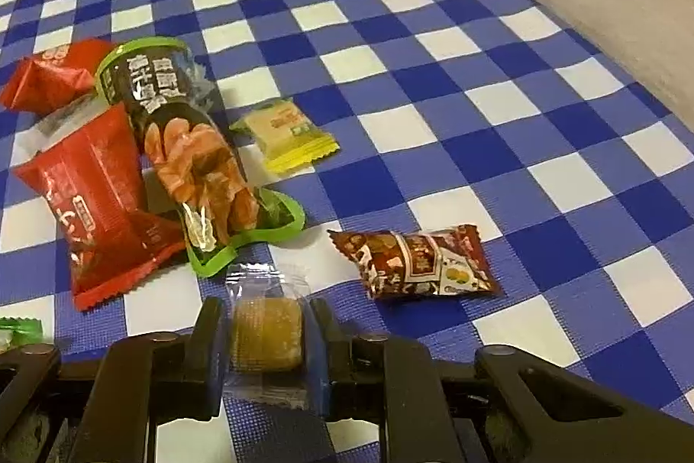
[request] Scanning the photo from top to bottom, which of the yellow packet seen at (285, 135) or the green snack seen at (11, 330) would you reach first?
[reply] the yellow packet
[request] If the robot shifts sideways to the camera's right, does it go toward or away from the green snack seen at (11, 330)?
[reply] away from
[request] Which half of the picture (left or right) would you mask so that the smaller red packet seen at (53, 82) stays visible?
[reply] right
[request] Which side of the image centre has room free of the smaller red packet seen at (53, 82), left or right?
[reply] right
[request] Suppose the photo fades out column by column, beginning on the right. Is the green snack seen at (11, 330) gone before the middle of the picture?
[reply] no
